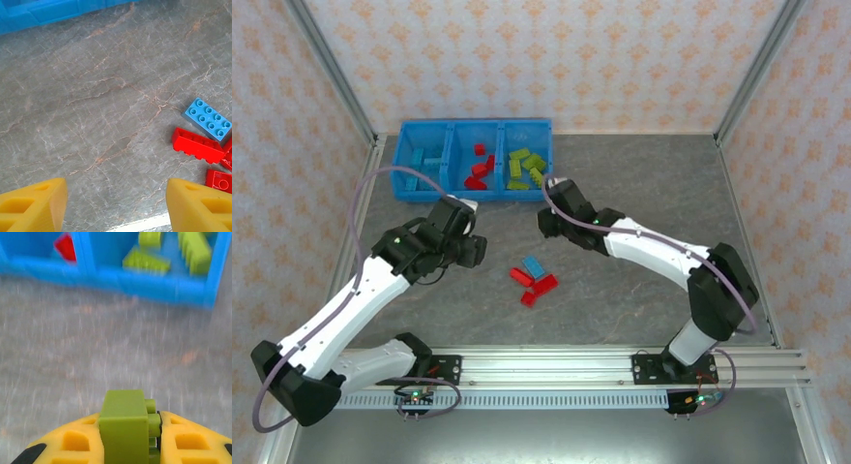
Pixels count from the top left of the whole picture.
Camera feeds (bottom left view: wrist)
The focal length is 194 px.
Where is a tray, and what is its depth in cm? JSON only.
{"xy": [163, 288], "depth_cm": 21.6}
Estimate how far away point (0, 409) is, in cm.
28.0
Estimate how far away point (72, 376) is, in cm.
26.6
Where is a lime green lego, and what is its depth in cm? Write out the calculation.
Pixel: (125, 426)
Endpoints: (99, 429), (160, 429)
Size in pixels = 160 - 99 = 61 px
Actual size ≈ 2.3 cm
Depth = focal length * actual size / size in pixels = 194 * 2.3 / 61 = 7.3 cm
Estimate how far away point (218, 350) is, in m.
0.228
